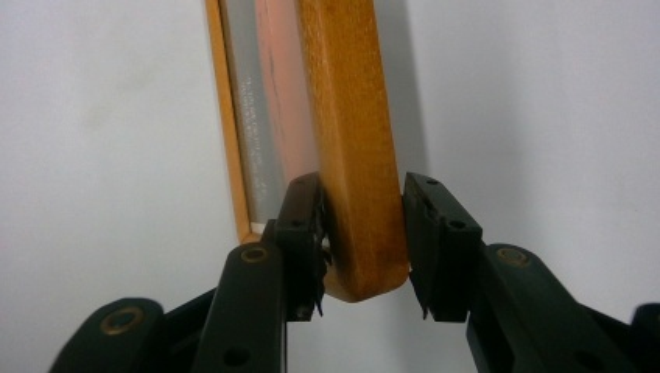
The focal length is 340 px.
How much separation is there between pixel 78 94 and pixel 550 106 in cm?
28.7

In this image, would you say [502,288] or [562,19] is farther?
[562,19]

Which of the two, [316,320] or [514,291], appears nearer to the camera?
[514,291]

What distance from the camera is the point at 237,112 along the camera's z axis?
19.8cm

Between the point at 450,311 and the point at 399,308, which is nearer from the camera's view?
the point at 450,311

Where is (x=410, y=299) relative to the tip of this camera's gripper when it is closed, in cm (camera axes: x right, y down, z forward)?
(4.0, 6.3, 9.4)

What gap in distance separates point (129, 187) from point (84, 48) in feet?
0.285

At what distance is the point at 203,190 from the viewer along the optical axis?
20.2 cm

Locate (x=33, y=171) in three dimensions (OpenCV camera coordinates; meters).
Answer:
(-0.176, -0.009, 0.200)

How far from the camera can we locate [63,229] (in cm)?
20.0

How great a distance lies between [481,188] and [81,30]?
259 millimetres

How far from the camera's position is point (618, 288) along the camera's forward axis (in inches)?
8.32

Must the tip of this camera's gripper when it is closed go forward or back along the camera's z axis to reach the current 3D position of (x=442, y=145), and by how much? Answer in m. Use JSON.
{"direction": "forward", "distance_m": 0.094}

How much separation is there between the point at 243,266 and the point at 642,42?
0.277 meters

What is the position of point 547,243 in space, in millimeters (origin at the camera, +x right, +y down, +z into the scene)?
(135, 36, 209)

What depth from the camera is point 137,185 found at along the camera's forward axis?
20.1cm

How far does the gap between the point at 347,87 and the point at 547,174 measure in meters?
0.177

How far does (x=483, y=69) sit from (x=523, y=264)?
0.174m

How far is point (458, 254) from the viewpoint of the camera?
0.244 ft

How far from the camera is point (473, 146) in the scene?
8.17 inches

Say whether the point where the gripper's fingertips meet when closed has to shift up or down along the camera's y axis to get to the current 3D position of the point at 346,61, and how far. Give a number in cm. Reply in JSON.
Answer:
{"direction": "up", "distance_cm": 4.0}

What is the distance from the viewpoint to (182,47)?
201mm

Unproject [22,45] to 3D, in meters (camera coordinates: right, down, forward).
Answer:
(-0.181, -0.083, 0.199)

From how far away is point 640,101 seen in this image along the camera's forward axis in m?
0.211

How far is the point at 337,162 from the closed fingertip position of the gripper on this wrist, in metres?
0.026
